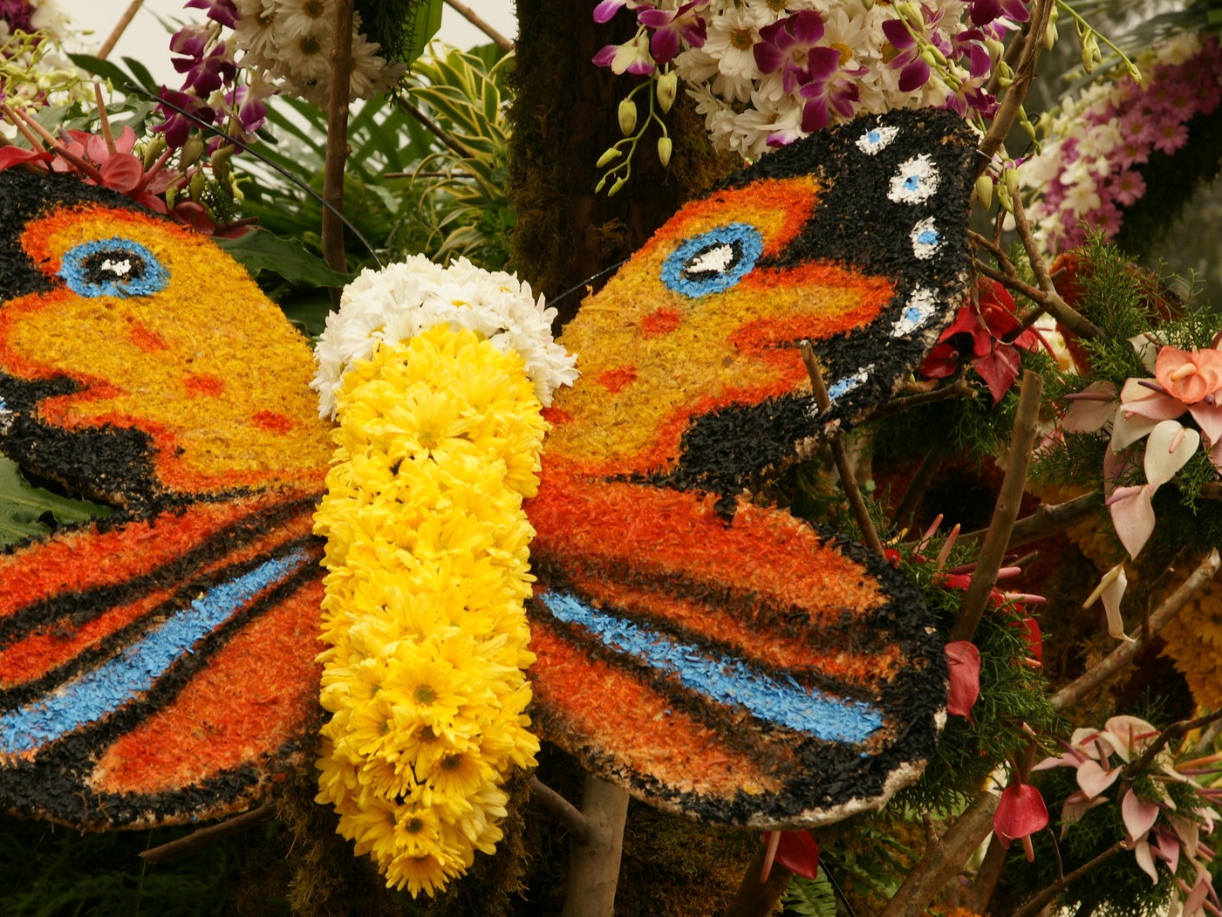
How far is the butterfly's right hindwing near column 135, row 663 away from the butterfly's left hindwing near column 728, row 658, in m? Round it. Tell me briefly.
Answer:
They're about 0.5 m apart.
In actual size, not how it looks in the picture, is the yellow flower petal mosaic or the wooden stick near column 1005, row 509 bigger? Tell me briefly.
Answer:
It's the yellow flower petal mosaic.
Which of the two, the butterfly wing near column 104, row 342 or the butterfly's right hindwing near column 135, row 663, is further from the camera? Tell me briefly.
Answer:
That's the butterfly wing.
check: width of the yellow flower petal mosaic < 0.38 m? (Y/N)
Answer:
Y
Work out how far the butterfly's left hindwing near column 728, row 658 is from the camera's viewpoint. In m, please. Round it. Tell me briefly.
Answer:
It's roughly 1.5 m from the lens.
